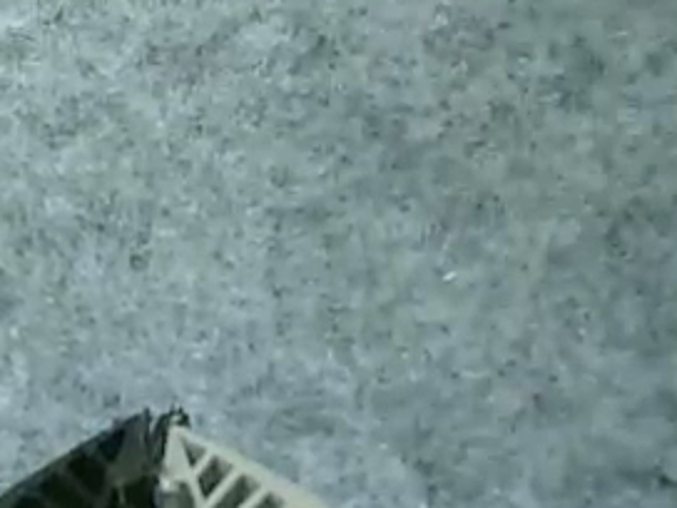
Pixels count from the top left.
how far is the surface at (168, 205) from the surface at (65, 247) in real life 1.4 cm.
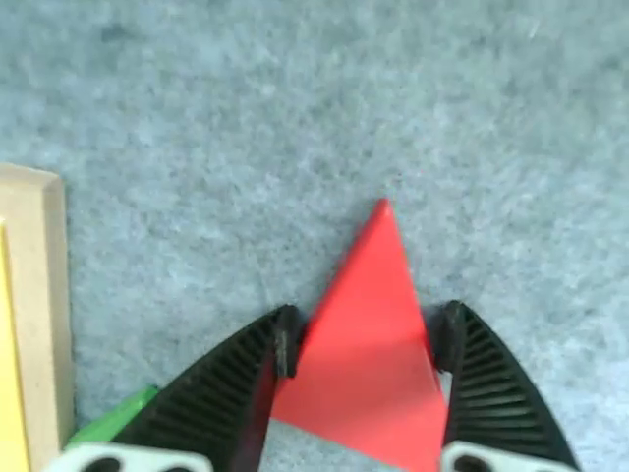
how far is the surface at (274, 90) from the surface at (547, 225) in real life 6.9 cm.
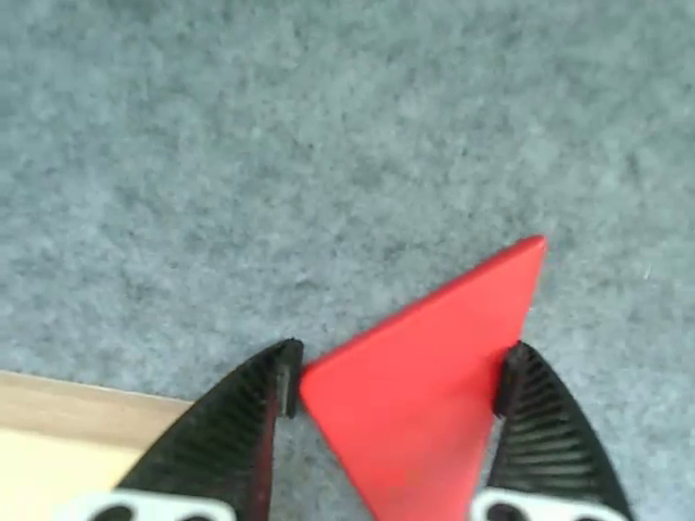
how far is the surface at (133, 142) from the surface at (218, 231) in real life 2.9 cm.
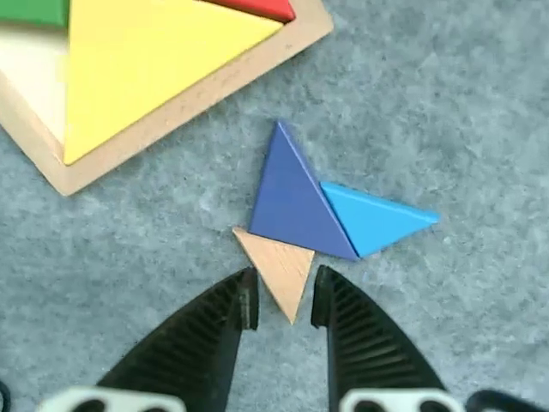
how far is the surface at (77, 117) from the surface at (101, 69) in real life 2.0 cm.
